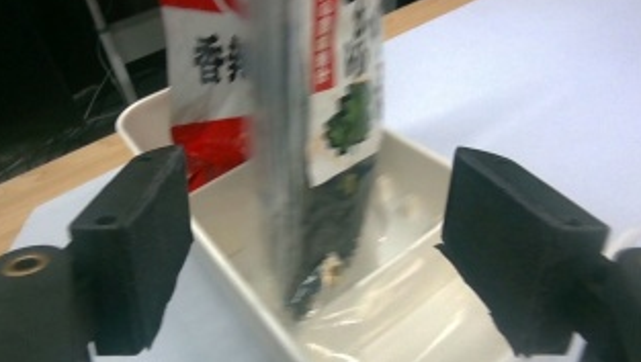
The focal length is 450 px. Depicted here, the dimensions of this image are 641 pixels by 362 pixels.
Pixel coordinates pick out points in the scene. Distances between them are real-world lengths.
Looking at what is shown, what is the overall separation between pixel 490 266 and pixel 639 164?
0.952 ft

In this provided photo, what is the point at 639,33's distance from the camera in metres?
0.462

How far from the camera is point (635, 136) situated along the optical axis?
0.339 meters

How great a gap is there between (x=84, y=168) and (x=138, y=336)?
0.393m

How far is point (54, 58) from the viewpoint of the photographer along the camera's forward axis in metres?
1.559

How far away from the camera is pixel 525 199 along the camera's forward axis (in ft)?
0.276

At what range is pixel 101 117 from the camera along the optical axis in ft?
5.869

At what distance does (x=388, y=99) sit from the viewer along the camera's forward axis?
415 millimetres

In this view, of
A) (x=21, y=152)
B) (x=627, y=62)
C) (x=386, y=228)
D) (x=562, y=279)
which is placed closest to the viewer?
(x=562, y=279)

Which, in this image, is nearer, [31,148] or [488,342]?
[488,342]

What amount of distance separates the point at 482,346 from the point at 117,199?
7.78 inches

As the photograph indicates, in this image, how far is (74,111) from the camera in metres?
1.659

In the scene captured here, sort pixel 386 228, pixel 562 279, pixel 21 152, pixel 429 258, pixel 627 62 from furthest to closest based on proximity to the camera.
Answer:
pixel 21 152, pixel 627 62, pixel 386 228, pixel 429 258, pixel 562 279

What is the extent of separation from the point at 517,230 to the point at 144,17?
1757 mm

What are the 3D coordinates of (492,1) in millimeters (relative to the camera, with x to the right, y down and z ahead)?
(212, -223, 574)

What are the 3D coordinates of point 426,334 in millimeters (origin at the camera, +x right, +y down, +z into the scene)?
(54, 78, 226)

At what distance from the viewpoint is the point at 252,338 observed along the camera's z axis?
0.237m

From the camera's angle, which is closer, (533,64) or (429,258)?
(429,258)

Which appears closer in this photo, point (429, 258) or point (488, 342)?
point (488, 342)

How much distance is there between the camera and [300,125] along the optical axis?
0.517 ft

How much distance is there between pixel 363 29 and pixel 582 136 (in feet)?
0.812

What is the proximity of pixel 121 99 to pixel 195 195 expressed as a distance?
70.59 inches

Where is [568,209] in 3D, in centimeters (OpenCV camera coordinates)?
(4.3, 0.5, 8.1)
